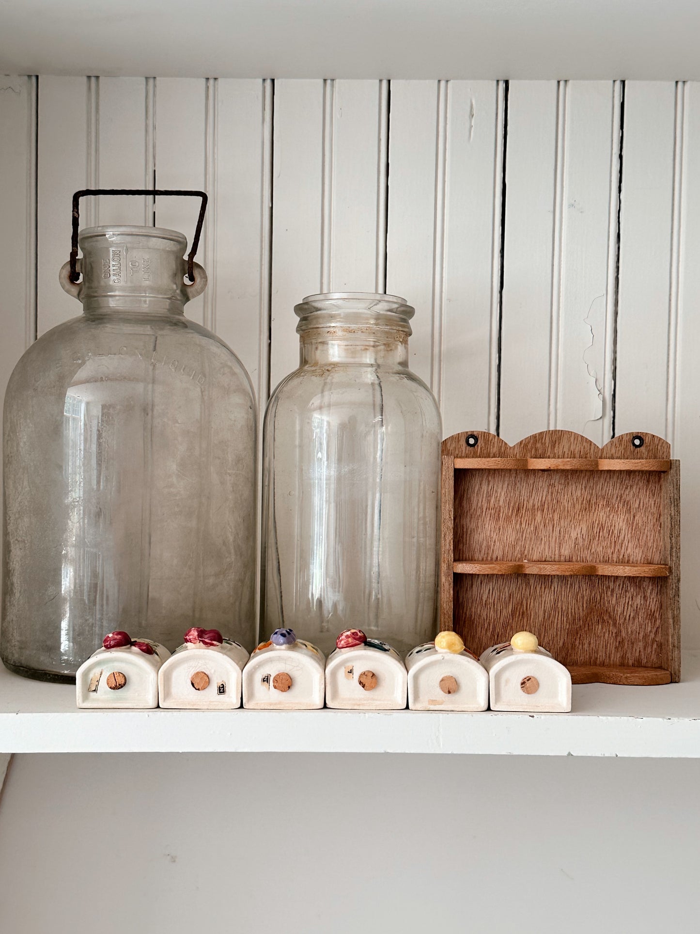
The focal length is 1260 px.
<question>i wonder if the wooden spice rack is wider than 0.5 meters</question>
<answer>no</answer>
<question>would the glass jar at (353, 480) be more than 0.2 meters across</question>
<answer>no</answer>
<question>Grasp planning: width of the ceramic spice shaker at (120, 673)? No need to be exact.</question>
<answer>Something like 0.05 meters.</answer>
